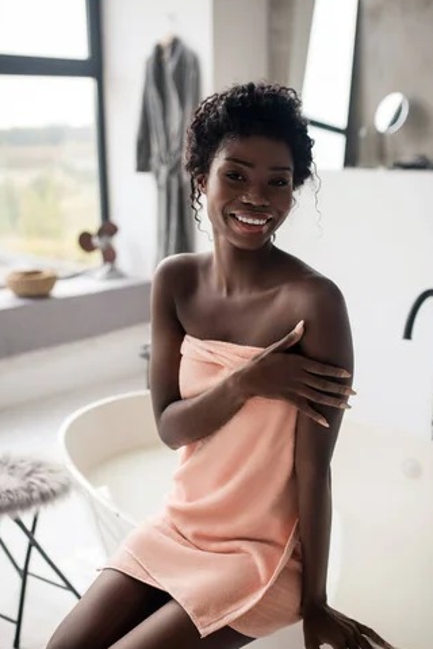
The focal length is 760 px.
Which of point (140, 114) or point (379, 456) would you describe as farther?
point (140, 114)

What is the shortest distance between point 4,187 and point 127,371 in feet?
3.86

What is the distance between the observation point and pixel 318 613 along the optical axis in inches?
48.8

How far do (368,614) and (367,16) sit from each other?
2.48 meters

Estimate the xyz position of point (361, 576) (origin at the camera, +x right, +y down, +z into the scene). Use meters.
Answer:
(0.39, 0.68, 2.05)

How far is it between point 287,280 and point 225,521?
430 millimetres

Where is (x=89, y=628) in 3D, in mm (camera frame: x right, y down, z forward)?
(-207, 497, 1235)

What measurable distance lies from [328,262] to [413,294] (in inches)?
17.5

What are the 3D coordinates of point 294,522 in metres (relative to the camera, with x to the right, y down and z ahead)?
(0.14, 0.34, 1.31)

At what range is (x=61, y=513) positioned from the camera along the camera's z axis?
266 centimetres

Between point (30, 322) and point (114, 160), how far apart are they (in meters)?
1.22

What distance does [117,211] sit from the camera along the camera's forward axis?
14.7ft

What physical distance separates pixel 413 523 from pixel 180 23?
106 inches

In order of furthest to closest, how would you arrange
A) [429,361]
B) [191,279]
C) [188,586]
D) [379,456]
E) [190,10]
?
1. [190,10]
2. [429,361]
3. [379,456]
4. [191,279]
5. [188,586]

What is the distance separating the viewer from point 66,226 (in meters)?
4.35

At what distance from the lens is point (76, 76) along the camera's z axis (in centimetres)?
424

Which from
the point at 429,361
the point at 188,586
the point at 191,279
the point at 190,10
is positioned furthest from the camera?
the point at 190,10

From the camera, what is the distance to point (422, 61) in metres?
3.10

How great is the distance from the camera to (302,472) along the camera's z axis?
126 centimetres

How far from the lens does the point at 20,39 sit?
4006 mm

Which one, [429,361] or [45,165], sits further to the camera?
[45,165]

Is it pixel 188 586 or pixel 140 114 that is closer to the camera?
pixel 188 586

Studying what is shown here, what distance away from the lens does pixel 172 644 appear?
1163 mm
